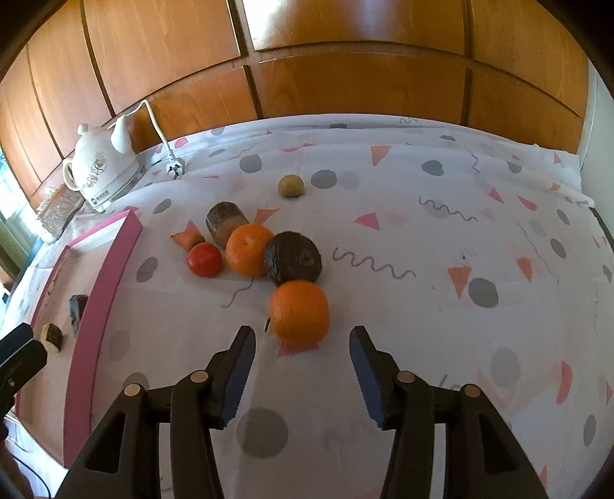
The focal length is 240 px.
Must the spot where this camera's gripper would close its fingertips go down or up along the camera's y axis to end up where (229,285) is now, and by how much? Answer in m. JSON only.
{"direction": "up", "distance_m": 0.022}

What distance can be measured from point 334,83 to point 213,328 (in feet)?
1.303

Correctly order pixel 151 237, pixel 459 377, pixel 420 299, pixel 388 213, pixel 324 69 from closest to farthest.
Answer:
1. pixel 459 377
2. pixel 420 299
3. pixel 388 213
4. pixel 151 237
5. pixel 324 69

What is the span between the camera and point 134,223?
0.242m

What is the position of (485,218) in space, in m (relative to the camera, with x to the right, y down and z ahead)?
(0.194, -0.052, 0.190)

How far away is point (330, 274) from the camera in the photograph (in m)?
0.177

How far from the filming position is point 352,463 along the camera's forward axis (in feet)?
0.304

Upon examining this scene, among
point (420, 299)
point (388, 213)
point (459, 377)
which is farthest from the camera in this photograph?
point (388, 213)

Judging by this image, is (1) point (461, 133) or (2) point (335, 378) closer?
(2) point (335, 378)

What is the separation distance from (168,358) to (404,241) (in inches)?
8.21

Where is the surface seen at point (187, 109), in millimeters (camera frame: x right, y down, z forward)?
(-230, -318, 358)

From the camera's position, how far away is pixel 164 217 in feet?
0.838

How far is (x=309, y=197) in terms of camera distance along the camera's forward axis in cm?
24.0

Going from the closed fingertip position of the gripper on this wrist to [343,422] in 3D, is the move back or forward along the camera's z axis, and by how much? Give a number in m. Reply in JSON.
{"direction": "back", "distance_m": 0.020}

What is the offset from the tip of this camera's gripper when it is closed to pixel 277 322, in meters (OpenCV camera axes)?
(-0.014, -0.006, -0.001)

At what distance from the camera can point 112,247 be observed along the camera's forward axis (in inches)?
7.70

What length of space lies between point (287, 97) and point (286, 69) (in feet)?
0.178

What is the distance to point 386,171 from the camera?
248mm

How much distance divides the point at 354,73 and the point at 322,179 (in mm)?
228

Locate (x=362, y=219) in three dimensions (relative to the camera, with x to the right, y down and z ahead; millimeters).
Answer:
(56, -44, 209)

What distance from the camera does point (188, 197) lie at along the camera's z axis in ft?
0.877

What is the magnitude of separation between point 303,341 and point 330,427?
5.3 centimetres

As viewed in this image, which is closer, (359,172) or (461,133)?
(359,172)

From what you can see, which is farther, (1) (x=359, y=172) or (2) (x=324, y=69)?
(2) (x=324, y=69)

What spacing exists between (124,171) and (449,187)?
545 mm

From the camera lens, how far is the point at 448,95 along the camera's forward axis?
10.50 inches

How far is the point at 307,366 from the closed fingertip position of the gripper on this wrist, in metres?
0.024
